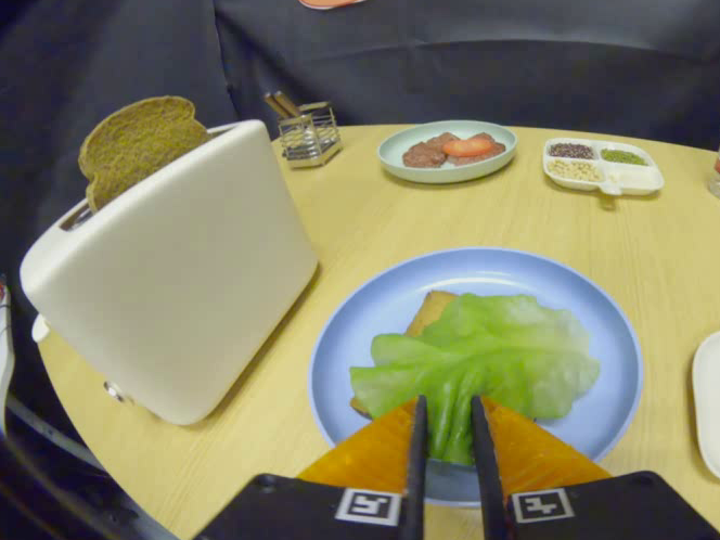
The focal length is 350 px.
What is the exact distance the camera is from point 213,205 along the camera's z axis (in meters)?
0.209

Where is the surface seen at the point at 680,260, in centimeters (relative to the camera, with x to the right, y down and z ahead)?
(28.9, -0.5, 22.0)

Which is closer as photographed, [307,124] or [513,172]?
[513,172]

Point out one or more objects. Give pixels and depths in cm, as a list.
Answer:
- white toaster (179,285): 19.6 cm
- pale wooden tabletop (710,264): 20.2 cm
- blue round plate (602,329): 18.2 cm

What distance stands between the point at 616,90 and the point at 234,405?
2.683 ft

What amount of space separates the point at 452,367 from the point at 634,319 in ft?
0.511

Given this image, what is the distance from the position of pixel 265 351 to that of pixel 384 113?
690 mm

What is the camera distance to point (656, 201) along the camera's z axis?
0.977 feet

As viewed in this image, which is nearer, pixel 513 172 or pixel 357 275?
pixel 357 275

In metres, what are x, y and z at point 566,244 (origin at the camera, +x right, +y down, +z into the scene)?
(0.190, -0.026, 0.283)

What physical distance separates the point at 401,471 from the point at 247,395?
0.601 ft

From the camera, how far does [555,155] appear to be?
0.404 meters

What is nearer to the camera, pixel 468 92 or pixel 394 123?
pixel 468 92

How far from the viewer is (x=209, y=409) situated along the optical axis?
21.9 centimetres

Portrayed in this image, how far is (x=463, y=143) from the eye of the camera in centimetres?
45.4

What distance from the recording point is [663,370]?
15.4 cm

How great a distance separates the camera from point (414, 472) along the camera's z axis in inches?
3.45

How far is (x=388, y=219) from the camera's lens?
0.388 meters
